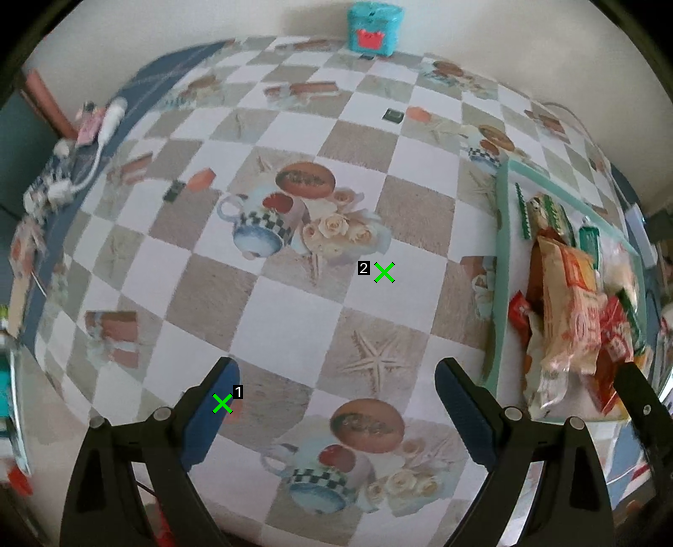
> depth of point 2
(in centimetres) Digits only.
18.9
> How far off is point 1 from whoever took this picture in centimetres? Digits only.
8.9
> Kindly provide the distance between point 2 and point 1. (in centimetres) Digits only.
14.1
